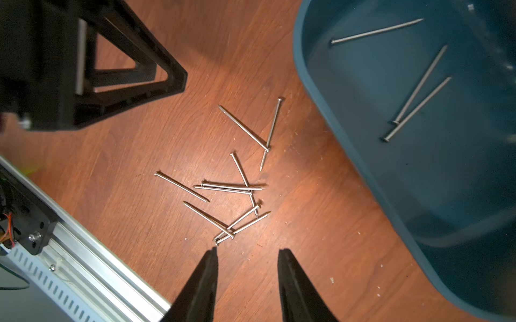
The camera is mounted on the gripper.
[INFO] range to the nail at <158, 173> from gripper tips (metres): 0.170
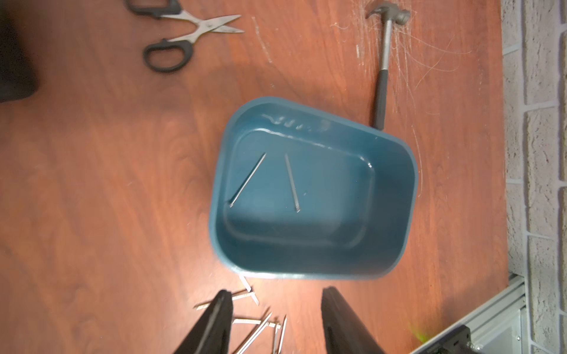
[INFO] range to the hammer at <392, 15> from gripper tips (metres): 0.369
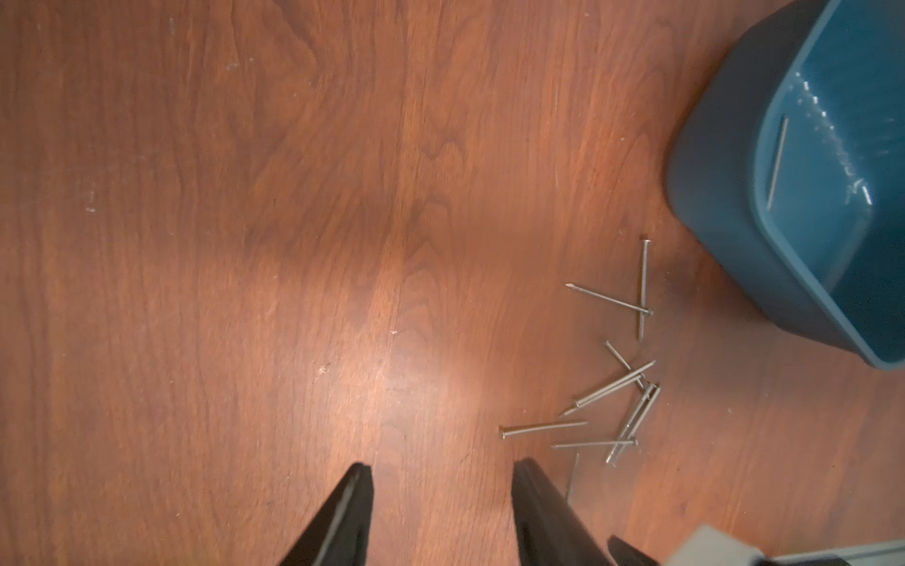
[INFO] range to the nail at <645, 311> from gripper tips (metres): 0.211
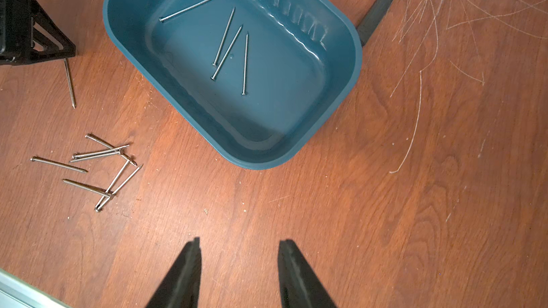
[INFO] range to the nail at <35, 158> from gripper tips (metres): 0.322
